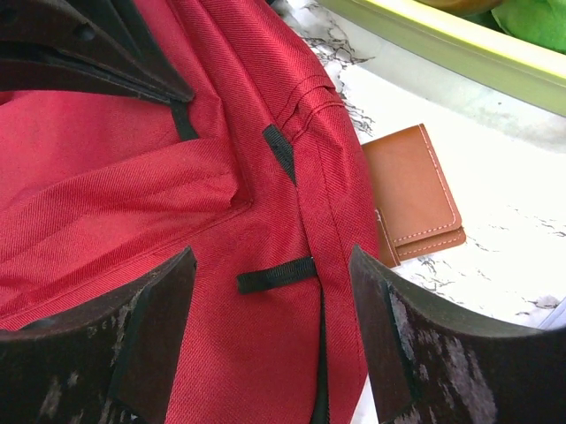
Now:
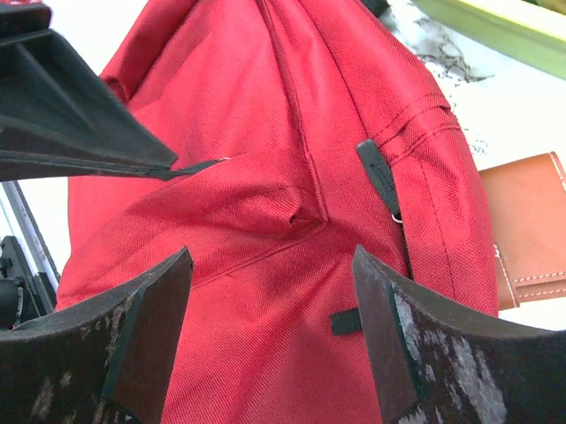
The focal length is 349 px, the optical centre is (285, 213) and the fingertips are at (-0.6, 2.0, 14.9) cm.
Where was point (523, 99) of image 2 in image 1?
[399, 78]
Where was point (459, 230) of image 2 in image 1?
[344, 196]
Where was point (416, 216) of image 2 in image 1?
[310, 186]
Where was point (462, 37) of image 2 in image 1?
[346, 22]
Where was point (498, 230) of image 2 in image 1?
[379, 197]
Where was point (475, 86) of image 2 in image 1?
[359, 67]
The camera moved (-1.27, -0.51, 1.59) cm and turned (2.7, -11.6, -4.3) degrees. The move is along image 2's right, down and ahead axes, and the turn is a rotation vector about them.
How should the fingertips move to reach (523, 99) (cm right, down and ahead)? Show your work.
Match in image 1: (399, 78)
Lens distortion: too large to triangulate
Estimated depth ≈ 21.5 cm
Right of the camera ≈ 15.0 cm
Down from the camera ≈ -7.2 cm
Offset = (right, down, depth) - fingertips = (15.0, -7.2, 21.5) - (-0.6, 2.0, 14.9) = (15.6, -9.2, 6.6) cm
Would closing now pinch that exact spot? no
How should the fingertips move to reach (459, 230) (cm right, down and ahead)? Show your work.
Match in image 1: (344, 196)
Lens distortion: small
With the camera's turn undone = (344, 196) rotated by (-2.7, 11.6, 4.3) degrees = (421, 219)
Disparity in x = 421 - 459 = -38 px
Pixels from centre = 421 - 285 = 136 px
Depth = (focal length * move right - pixels from centre * move ahead) / disparity = (349 * (-1.27) - 136 * 1.59) / (-38) = (-443.23 - 216.24) / (-38) = -659.47 / (-38) = 17.4 cm
Right of the camera = (x - centre x) * depth / focal length = (459 - 285) * 17.4 / 349 = 8.7 cm
Down from the camera = (y - centre y) * depth / focal length = (230 - 213) * 17.4 / 349 = 0.8 cm
Offset = (right, down, depth) - fingertips = (8.7, 0.8, 17.4) - (-0.6, 2.0, 14.9) = (9.3, -1.2, 2.5) cm
Would closing now pinch that exact spot? no
